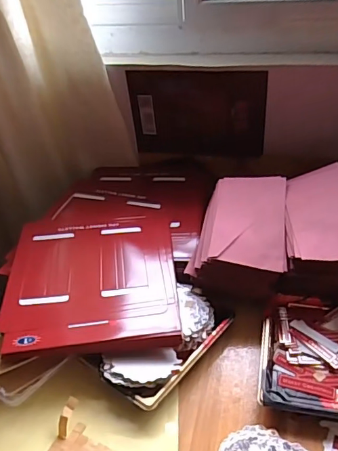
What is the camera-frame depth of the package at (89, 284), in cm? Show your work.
Edge pixels: (0, 322), (180, 322)
Physical size across the view ≈ 24.4 cm
Apparent size = 180 - 0 = 180 px
Focal length ≈ 440 px
Distance = focal length · physical size / apparent size = 440 · 24.4 / 180 = 59.6 cm
